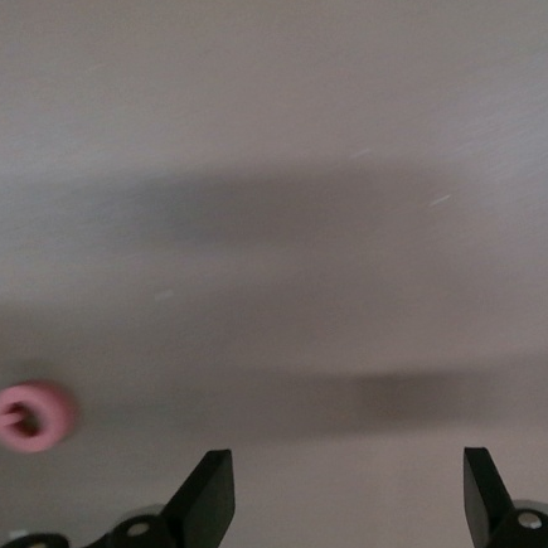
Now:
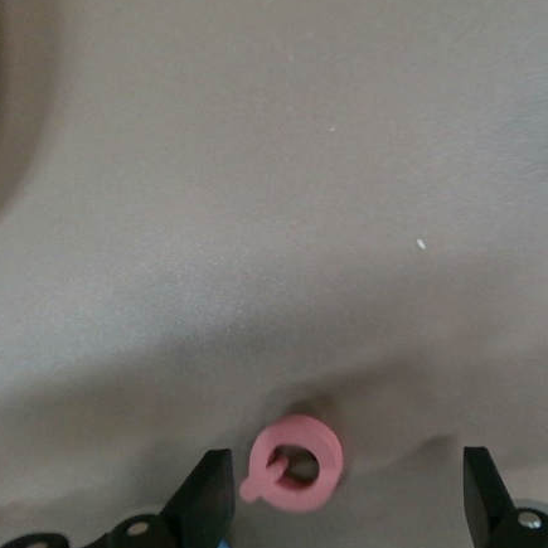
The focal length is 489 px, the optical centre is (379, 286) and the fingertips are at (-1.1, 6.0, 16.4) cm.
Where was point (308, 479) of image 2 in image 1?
[36, 430]
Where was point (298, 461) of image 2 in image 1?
[32, 415]
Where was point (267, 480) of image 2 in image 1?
out of view
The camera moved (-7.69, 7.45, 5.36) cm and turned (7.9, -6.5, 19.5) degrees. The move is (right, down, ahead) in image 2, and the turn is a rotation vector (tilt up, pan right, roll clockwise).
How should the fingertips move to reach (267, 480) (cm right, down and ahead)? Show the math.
Same point in image 1: out of view, so can't triangulate
Estimated depth ≈ 17.0 cm
Right of the camera = (x - centre x) × depth / focal length = (267 - 379) × 17.0 / 489 = -3.9 cm
Down from the camera = (y - centre y) × depth / focal length = (480 - 286) × 17.0 / 489 = 6.7 cm
From the fingertips = (right, down, depth) - fingertips = (-3.9, 6.7, 17.0) - (-1.1, 6.0, 16.4) = (-2.8, 0.7, 0.6) cm
Between the fingers? maybe
